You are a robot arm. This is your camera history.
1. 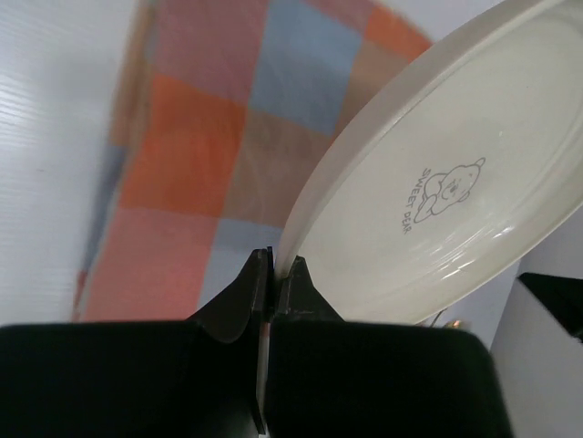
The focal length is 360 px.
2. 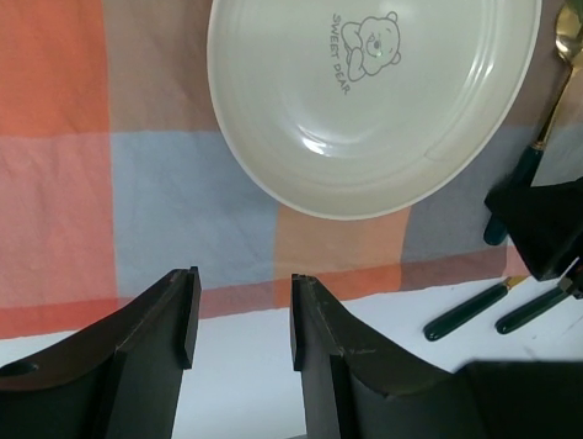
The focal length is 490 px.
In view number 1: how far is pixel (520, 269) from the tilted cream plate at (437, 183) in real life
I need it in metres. 0.722 metres
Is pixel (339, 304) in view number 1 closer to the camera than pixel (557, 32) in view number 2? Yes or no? yes
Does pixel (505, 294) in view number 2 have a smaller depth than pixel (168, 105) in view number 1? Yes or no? no
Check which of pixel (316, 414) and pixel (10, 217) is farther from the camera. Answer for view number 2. pixel (10, 217)
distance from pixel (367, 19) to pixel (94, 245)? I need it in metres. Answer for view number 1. 0.331 metres
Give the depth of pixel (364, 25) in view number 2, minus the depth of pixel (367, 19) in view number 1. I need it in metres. -0.084 metres
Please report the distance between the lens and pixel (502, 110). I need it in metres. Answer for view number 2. 0.311 metres
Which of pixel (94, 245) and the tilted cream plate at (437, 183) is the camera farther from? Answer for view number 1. pixel (94, 245)
